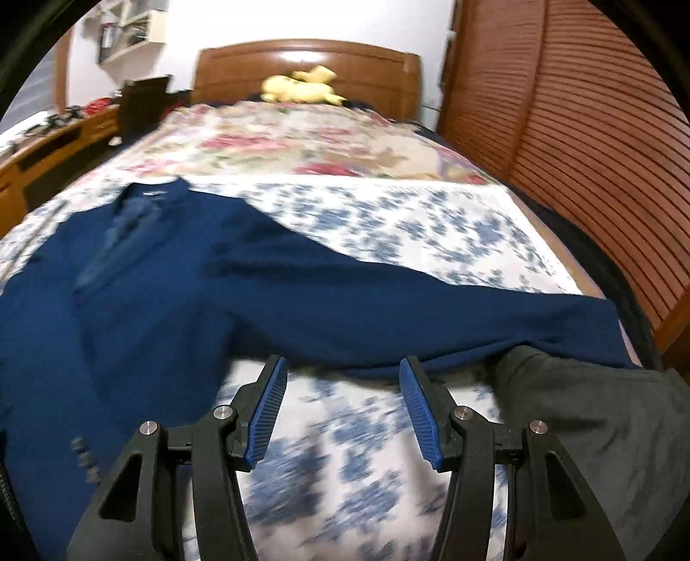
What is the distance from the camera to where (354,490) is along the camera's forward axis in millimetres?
117

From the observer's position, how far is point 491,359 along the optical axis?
0.18m

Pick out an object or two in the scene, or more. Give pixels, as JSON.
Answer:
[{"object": "dark grey garment", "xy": [604, 423]}, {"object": "desk", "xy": [39, 151]}]

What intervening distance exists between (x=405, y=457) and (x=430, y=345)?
7.6 cm

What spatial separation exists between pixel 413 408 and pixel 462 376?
10.5 cm

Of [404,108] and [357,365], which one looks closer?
[357,365]

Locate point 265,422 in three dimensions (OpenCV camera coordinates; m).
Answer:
(-0.026, 0.046, 0.080)

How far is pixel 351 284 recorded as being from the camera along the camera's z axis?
213mm

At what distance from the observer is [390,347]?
0.562 ft

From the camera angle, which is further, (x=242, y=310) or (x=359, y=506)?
(x=242, y=310)

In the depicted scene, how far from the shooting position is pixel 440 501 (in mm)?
110

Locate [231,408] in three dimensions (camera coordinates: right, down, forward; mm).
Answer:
(-36, 40, 76)

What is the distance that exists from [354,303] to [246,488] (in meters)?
0.14

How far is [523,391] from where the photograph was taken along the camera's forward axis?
0.441 ft

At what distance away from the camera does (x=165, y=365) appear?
144 mm

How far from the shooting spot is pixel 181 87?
3.929ft

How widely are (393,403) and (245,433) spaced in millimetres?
116
